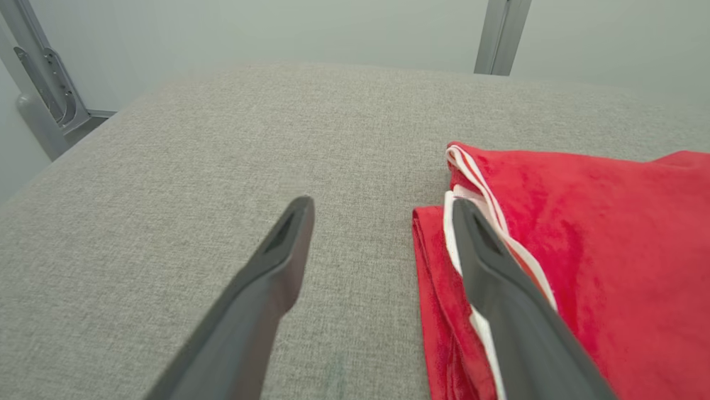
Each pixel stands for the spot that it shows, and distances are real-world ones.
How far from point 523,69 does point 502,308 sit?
718mm

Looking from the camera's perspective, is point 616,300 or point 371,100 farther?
point 371,100

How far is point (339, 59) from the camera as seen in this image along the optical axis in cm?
71.2

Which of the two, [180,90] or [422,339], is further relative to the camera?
[180,90]

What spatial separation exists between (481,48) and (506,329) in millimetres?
696

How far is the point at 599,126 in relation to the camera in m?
0.282

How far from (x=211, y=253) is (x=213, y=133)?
5.09 inches

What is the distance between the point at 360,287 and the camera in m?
0.177

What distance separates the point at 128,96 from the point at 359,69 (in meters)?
0.757

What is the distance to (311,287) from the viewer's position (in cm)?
17.8

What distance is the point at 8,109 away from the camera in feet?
1.883

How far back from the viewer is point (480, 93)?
13.17 inches

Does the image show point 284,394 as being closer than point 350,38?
Yes

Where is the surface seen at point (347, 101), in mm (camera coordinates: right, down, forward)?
(-7, -91, 319)

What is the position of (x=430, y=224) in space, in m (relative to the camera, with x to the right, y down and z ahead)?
(0.041, 0.013, 0.186)

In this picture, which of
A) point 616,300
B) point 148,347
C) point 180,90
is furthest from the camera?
point 180,90

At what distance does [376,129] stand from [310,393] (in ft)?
0.644

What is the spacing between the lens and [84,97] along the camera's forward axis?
35.25 inches

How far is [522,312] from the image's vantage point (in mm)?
68

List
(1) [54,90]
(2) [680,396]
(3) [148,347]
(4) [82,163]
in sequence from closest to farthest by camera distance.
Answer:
(2) [680,396] < (3) [148,347] < (4) [82,163] < (1) [54,90]

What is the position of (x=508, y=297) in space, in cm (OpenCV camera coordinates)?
(3.3, 2.1, 7.2)

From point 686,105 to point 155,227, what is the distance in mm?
477

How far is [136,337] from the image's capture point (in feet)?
0.536
